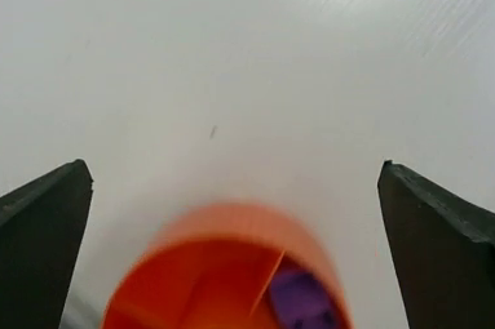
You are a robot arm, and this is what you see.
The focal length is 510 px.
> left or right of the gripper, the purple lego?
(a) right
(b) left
(a)
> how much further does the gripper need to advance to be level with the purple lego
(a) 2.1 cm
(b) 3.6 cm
(a)
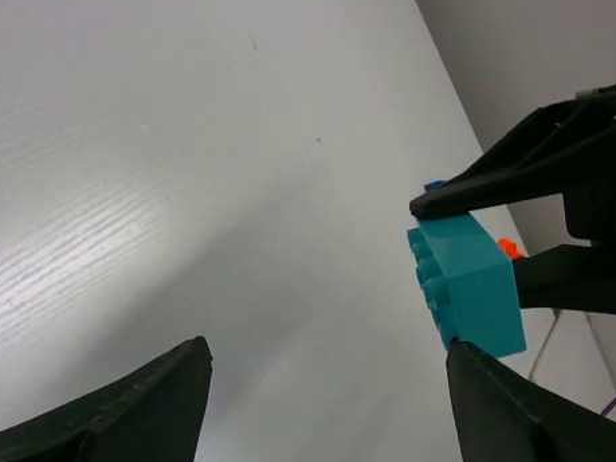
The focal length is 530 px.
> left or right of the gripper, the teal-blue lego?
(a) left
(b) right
(b)
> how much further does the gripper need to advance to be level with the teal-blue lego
1.7 cm.
